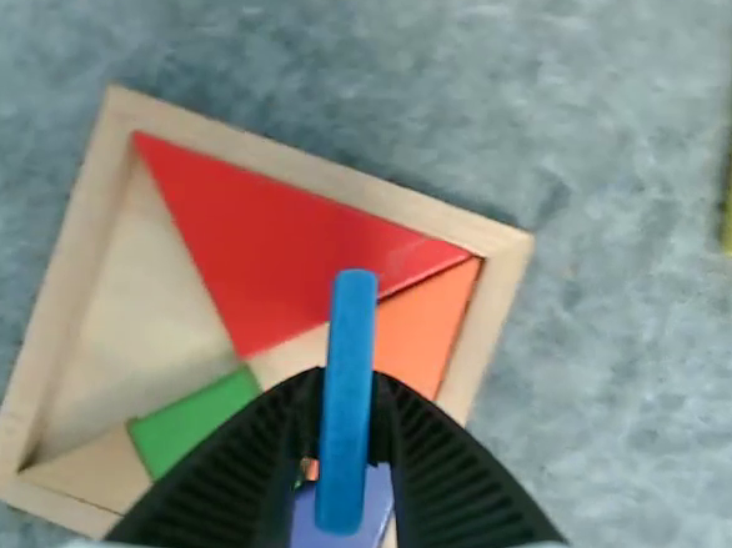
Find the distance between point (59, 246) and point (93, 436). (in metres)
0.054 m
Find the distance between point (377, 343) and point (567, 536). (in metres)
0.078 m
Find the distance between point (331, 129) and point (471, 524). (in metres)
0.114 m
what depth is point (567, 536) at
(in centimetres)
15.9 cm
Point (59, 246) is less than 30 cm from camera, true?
yes
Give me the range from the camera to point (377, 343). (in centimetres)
15.2 cm
